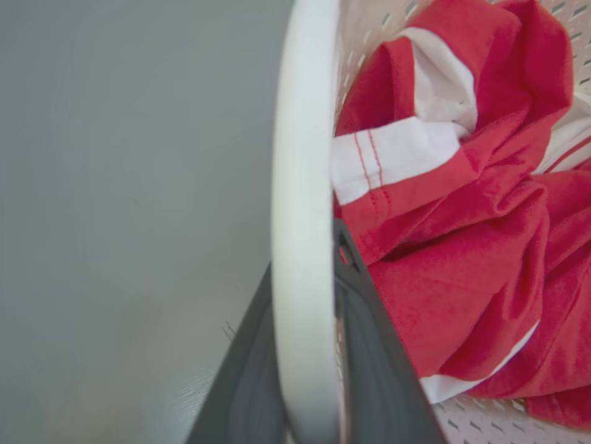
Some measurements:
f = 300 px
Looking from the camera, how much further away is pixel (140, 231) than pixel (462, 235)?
Roughly 8.4 centimetres.
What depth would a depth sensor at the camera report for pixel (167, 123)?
Roughly 21.8 centimetres.
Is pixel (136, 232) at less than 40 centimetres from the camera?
Yes.
